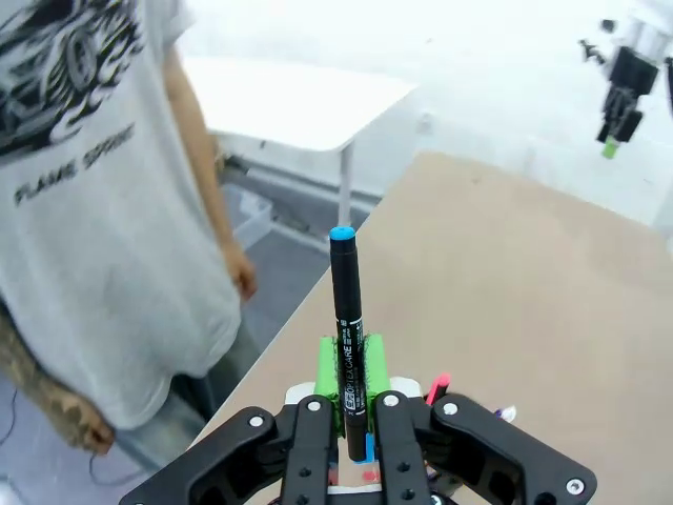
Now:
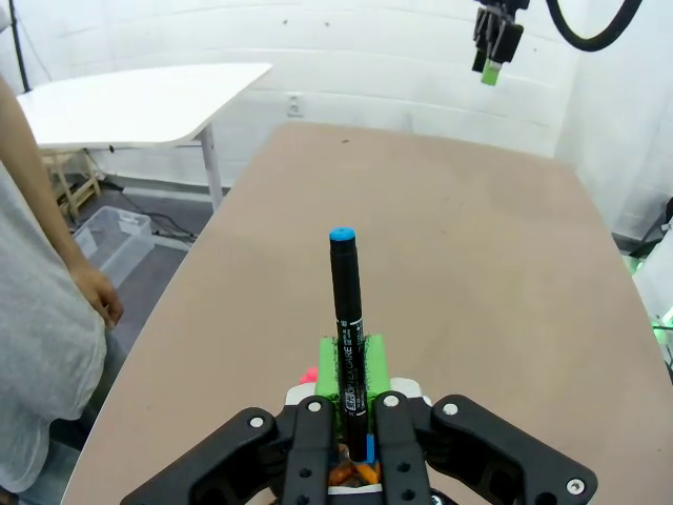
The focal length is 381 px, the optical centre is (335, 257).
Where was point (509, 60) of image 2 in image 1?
[626, 141]
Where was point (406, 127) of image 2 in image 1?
[527, 163]
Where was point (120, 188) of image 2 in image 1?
[244, 170]
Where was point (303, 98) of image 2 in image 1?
[436, 117]
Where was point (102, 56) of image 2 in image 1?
[244, 44]
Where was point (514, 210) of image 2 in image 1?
[610, 270]
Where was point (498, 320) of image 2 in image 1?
[577, 361]
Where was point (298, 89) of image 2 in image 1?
[432, 108]
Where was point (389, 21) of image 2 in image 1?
[524, 58]
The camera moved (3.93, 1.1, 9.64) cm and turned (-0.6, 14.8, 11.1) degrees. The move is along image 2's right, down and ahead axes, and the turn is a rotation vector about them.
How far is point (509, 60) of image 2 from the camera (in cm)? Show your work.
Same point in image 1: (626, 141)
Lens distortion: too large to triangulate
Depth ≈ 41.2 cm
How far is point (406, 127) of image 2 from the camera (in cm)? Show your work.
Same point in image 1: (527, 163)
Lens distortion: too large to triangulate
Depth ≈ 163.5 cm
